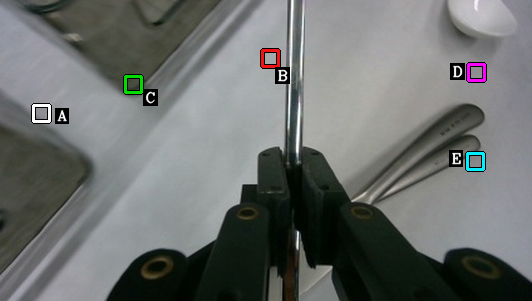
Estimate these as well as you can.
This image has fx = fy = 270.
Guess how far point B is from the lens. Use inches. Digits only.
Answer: 7.3
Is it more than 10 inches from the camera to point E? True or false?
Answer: False
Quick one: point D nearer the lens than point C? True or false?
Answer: False
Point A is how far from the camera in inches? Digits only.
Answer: 6.6
